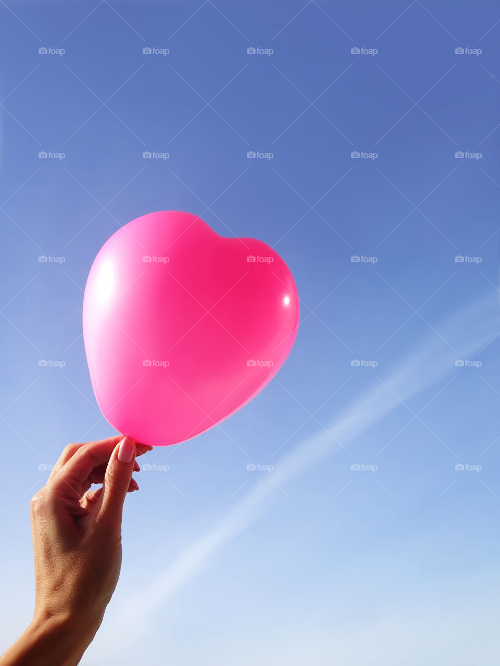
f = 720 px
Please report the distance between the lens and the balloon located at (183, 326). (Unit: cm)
47.3

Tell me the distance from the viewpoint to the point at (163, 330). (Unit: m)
0.473

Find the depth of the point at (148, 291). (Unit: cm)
47.5

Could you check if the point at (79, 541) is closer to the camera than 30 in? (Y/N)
Y

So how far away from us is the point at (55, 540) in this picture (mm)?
386

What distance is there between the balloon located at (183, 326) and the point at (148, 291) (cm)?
3.4

